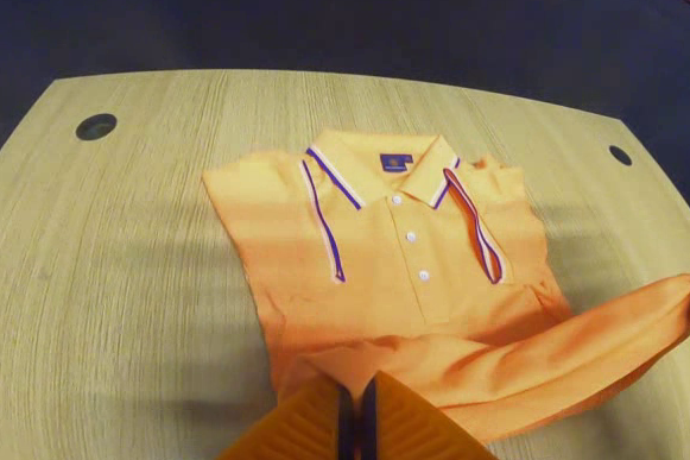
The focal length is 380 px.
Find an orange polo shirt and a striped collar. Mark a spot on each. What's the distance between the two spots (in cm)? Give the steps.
Orange polo shirt: pixel (387, 235), depth ≈ 37.7 cm
Striped collar: pixel (346, 152), depth ≈ 42.9 cm
Gap across the image ≈ 11.4 cm
Depth gap = 42.9 - 37.7 = 5.2 cm
Total distance = √(gap across the image² + depth gap²) = √(11.4² + 5.2²) = 12.5 cm
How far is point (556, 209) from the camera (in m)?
0.463
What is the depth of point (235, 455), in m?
0.084
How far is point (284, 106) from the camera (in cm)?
50.4
